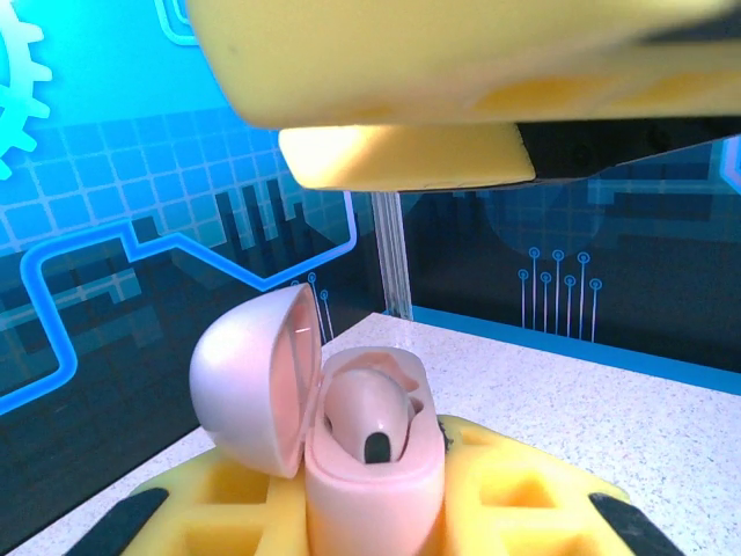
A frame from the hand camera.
[request] Measure the pale pink charging case located at column 261, row 382 to the tiny pale pink plastic earbud located at column 368, row 410, straight line. I need it in mm. Use a full sentence.
[reply] The actual distance between the pale pink charging case located at column 261, row 382 and the tiny pale pink plastic earbud located at column 368, row 410 is close to 15 millimetres.
[request] Teleop here, how wide is the tiny pale pink plastic earbud so I can set the jaws? I need it in mm. Use a full sentence.
[reply] To fit around the tiny pale pink plastic earbud, the fingers should spread 13 millimetres.
